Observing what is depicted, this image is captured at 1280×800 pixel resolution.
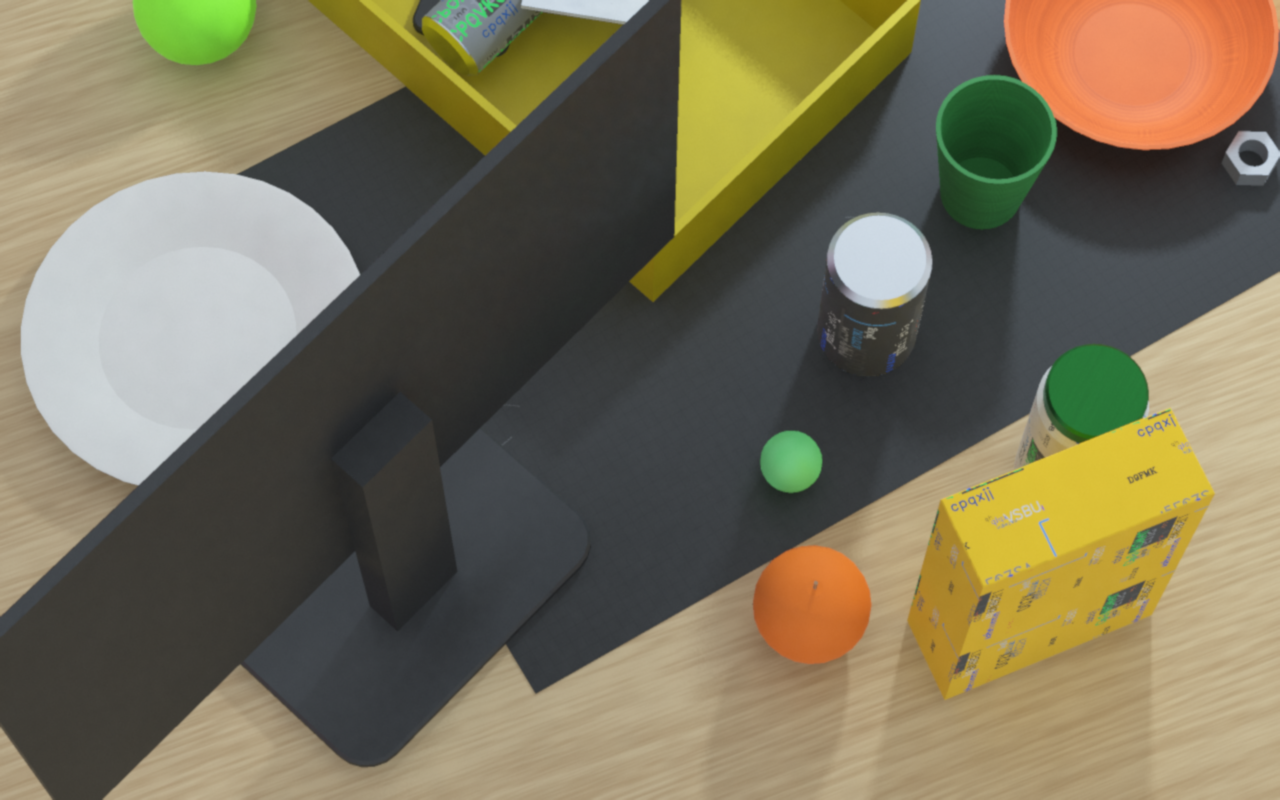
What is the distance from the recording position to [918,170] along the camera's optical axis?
2.090 m

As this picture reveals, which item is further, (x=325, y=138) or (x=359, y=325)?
(x=325, y=138)

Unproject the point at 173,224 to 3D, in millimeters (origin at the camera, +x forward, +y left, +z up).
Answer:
(2063, 313, 118)

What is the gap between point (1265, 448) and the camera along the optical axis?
2.017 meters

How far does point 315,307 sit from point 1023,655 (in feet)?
1.705

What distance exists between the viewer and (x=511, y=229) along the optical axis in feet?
5.563

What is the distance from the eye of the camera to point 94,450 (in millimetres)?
1996

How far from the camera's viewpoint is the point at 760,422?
79.63 inches

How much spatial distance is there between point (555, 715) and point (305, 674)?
16.1 cm

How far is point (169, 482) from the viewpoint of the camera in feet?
5.088

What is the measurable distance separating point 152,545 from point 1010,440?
65.6 cm

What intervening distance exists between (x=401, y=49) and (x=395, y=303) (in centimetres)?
46.9

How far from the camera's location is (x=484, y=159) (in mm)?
1609

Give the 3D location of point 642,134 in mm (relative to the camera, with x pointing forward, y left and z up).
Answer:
(1761, -1, 152)

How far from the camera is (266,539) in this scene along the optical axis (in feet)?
5.663

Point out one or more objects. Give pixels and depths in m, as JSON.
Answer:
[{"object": "plate", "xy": [170, 310], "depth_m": 2.047}, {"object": "ball", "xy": [791, 461], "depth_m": 1.971}]

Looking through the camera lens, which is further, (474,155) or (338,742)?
(474,155)

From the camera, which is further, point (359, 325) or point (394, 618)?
point (394, 618)
